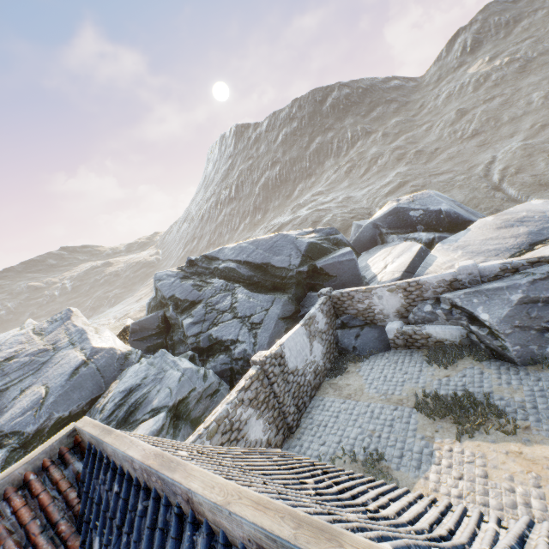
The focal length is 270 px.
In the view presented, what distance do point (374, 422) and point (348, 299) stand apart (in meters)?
6.01

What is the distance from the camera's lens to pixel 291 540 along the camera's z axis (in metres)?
1.44

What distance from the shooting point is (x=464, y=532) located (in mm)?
3041

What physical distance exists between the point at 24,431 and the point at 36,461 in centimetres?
1139

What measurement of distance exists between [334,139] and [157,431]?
277 feet

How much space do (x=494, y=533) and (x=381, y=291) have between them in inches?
417

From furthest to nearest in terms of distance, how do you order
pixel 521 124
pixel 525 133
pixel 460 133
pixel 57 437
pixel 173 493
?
pixel 460 133, pixel 521 124, pixel 525 133, pixel 57 437, pixel 173 493

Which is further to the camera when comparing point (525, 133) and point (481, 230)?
point (525, 133)

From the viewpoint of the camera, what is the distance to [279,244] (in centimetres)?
1917

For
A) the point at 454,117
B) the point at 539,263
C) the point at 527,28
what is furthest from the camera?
the point at 527,28

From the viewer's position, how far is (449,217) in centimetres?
1848

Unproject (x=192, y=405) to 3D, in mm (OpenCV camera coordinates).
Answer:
(-3495, 5581, 11711)

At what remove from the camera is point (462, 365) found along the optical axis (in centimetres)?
1048

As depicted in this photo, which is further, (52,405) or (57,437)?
(52,405)

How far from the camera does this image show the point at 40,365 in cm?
1479

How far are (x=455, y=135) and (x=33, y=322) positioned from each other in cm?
6437

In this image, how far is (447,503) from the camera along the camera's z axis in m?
3.93

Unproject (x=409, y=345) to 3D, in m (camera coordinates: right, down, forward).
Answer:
(6.21, 3.25, 12.61)

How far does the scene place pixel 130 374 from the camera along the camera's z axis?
13641mm

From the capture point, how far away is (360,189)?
51.9 m

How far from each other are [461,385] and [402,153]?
5572cm

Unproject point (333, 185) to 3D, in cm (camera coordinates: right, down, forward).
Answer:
(1341, -2026, 6262)

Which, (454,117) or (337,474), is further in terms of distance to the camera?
(454,117)
